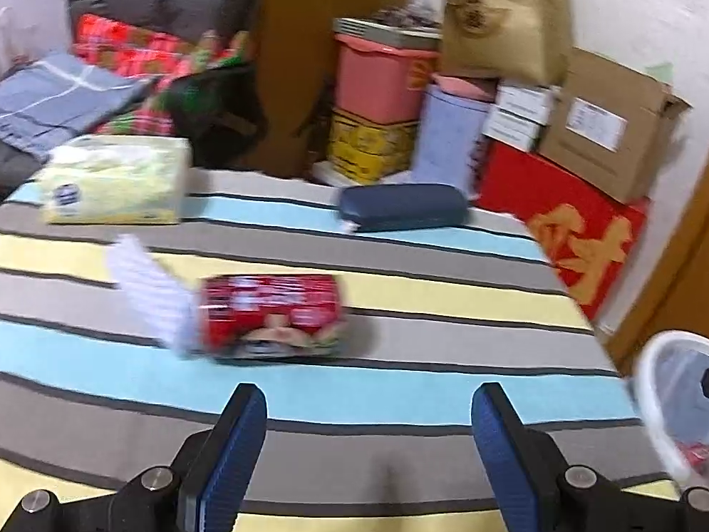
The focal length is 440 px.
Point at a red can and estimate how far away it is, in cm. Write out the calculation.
Location: (288, 313)
Opposite edges: (200, 318), (343, 314)
Apparent size = √((343 − 200)² + (318 − 314)²) = 143 px
Actual size ≈ 8.1 cm
Depth = focal length × actual size ÷ apparent size = 440 × 8.1 ÷ 143 = 24.9 cm
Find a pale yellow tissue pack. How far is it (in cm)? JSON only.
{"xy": [98, 177], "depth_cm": 30.8}
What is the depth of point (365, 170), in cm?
111.5
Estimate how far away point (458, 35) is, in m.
0.865
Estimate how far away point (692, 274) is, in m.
0.846
